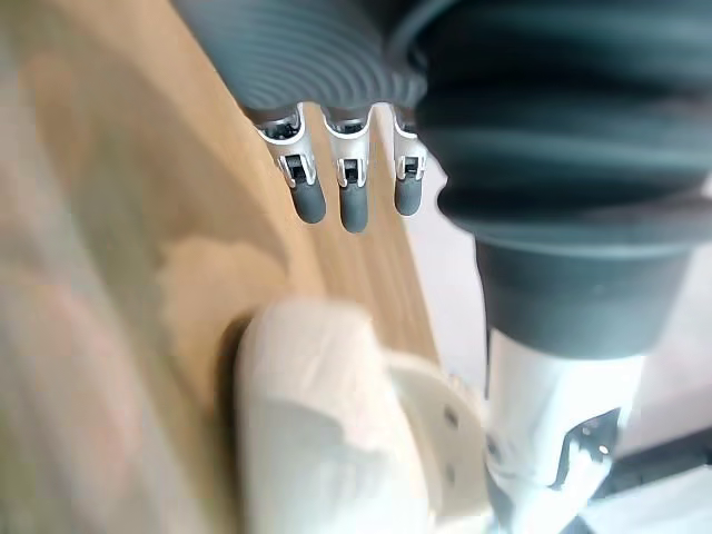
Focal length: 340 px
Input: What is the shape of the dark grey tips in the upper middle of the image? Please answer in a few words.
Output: Narrow with rounded ends
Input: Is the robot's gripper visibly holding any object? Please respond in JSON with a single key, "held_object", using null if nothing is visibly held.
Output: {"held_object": null}
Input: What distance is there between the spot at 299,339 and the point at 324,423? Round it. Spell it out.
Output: three centimetres
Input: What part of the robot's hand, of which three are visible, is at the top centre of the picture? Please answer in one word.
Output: Fingers
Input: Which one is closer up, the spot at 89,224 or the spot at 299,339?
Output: the spot at 89,224
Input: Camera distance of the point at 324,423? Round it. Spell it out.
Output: ten centimetres
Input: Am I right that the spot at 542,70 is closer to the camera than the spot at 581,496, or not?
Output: yes
